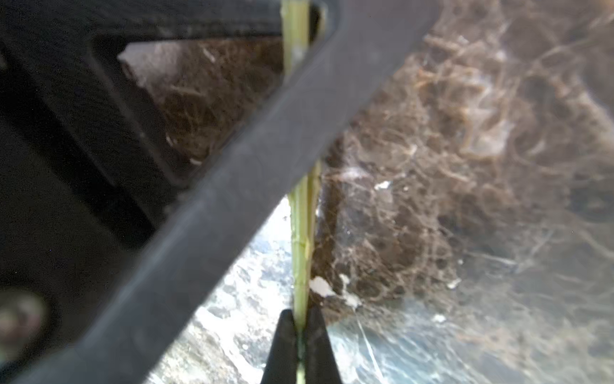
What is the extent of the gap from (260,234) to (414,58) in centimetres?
7.3

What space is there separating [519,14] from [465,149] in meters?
0.029

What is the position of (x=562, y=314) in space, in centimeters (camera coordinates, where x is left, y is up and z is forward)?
(-7.2, -3.2, 7.1)

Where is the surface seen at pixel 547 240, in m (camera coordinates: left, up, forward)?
(-0.064, -0.012, 0.066)

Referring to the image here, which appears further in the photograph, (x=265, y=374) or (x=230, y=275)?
(x=230, y=275)

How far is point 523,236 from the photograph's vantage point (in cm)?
6.7

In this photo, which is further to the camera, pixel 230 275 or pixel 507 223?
pixel 230 275

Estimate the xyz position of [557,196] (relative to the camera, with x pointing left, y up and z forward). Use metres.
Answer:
(-0.063, -0.001, 0.062)

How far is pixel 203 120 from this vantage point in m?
0.085

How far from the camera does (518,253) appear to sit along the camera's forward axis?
0.069 meters

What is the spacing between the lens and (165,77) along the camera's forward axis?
0.084 meters

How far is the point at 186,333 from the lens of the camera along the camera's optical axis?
0.426 feet

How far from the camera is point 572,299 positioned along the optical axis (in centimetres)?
6.9

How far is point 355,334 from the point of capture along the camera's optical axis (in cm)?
9.5

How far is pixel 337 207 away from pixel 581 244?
6.3 cm

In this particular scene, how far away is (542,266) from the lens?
0.224 ft

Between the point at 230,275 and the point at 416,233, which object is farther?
the point at 230,275

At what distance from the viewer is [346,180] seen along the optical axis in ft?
0.251

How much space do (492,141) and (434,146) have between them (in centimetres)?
1.3

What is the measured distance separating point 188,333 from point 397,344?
0.347ft

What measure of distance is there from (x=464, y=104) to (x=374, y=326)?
75 millimetres
